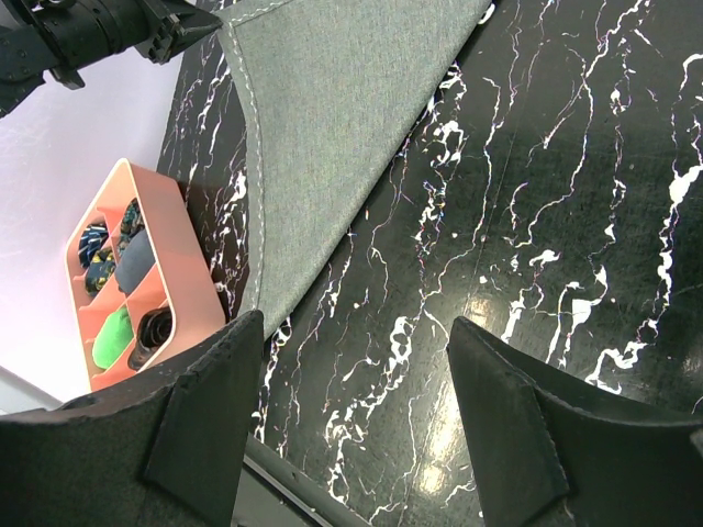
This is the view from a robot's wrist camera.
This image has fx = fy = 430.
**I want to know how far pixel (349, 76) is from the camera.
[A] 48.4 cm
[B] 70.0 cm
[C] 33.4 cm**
A

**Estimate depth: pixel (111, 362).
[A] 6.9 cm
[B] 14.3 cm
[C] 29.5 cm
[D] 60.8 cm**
D

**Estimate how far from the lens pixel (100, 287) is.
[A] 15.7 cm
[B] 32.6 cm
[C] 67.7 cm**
C

